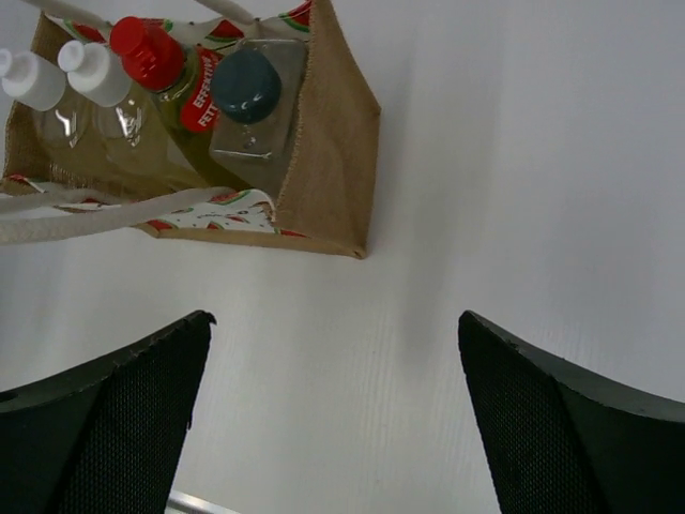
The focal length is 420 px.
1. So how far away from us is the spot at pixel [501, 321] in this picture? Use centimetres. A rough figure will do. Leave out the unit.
33
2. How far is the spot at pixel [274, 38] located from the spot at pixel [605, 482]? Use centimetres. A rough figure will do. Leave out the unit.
25
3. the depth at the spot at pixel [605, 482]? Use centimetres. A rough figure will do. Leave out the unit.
7
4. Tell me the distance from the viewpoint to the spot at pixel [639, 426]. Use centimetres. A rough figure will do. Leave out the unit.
6
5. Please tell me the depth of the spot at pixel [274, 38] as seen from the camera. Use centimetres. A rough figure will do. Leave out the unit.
24
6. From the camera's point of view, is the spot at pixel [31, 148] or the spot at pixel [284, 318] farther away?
spot at pixel [284, 318]
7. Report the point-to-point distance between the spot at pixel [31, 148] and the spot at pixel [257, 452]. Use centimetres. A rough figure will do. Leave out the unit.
29
